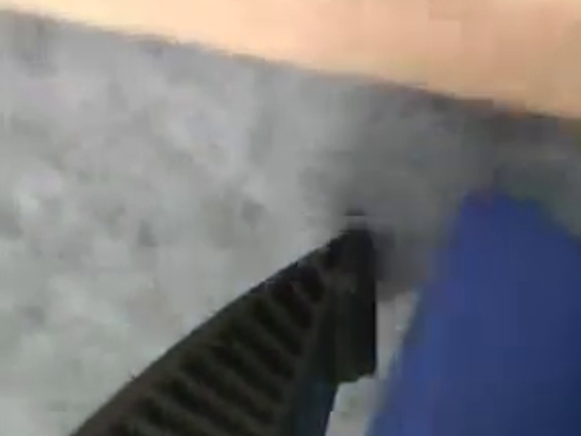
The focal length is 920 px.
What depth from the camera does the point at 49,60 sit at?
4.51 inches

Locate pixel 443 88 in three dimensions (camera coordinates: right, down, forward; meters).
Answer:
(0.017, -0.014, 0.100)

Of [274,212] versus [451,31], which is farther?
[274,212]

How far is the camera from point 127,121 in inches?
4.59

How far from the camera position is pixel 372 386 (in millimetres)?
131

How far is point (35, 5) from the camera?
0.336ft

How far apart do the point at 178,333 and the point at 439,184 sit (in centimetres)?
4.2

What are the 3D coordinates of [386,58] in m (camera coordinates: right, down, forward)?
(0.010, -0.017, 0.100)

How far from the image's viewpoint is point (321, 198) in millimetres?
117

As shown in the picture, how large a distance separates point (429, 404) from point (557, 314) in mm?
19

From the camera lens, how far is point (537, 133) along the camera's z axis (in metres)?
0.108

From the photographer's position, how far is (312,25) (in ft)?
0.327

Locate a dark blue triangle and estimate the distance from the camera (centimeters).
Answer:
(510,426), 11.0 centimeters

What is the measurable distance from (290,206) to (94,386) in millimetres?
40

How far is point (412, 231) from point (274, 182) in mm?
19

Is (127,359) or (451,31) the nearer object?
(451,31)

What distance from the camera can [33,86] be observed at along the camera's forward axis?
117mm
